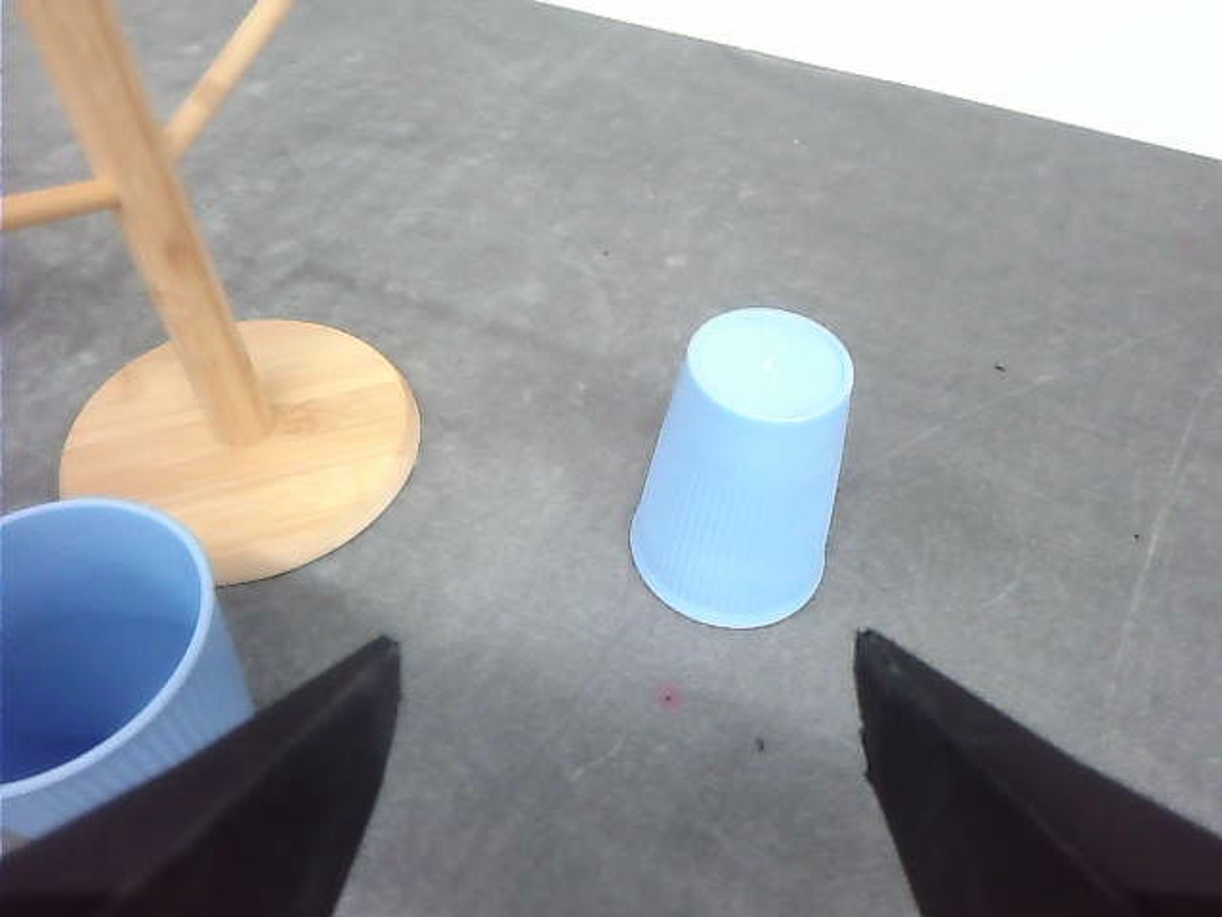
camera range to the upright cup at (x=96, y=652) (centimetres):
27.2
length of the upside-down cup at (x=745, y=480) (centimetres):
12.6
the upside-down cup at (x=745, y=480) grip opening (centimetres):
6.8
